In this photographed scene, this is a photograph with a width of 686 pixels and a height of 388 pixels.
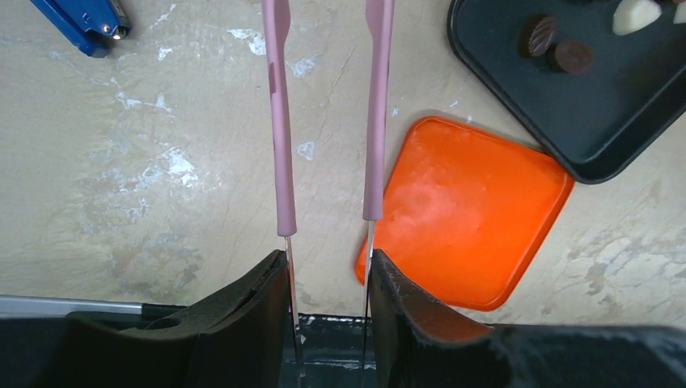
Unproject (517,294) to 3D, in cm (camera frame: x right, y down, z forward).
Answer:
(20.1, 11.6, 41.1)

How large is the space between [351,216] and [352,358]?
0.18 metres

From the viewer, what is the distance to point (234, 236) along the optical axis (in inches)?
13.10

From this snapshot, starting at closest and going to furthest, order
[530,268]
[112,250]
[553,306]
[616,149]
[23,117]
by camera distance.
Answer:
[23,117], [112,250], [616,149], [530,268], [553,306]

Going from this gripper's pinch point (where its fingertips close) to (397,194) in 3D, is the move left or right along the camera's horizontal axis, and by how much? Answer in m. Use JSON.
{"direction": "right", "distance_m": 0.055}

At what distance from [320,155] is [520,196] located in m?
0.21

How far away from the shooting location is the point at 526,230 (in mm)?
373

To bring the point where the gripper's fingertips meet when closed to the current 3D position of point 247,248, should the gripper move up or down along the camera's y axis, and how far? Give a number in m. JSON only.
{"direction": "down", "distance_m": 0.025}

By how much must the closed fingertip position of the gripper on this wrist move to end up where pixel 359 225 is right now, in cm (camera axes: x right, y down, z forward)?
(1.9, 0.3, 19.9)

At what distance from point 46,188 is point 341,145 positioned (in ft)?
0.84

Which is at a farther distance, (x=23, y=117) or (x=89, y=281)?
(x=89, y=281)

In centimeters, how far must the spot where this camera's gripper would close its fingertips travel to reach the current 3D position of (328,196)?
18.5

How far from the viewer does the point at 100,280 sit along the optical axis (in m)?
0.33

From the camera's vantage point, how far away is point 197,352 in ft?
0.17

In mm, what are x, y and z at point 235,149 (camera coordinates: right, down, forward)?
(-98, -42, 302)

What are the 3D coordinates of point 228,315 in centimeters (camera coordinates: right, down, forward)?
(-2.7, 2.6, 7.7)

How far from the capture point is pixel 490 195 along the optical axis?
35.0 cm

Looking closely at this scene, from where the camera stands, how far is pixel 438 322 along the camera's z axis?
74mm

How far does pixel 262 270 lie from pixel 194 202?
0.23 metres

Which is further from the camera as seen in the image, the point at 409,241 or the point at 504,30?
the point at 409,241

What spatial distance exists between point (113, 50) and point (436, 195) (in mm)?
298

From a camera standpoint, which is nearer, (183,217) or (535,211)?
(183,217)

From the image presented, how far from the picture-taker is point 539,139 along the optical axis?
311mm

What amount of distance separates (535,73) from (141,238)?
39.1 cm

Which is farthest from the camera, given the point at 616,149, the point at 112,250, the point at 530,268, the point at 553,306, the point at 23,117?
the point at 553,306

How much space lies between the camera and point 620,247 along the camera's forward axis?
40.5 cm

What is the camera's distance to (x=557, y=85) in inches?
12.58
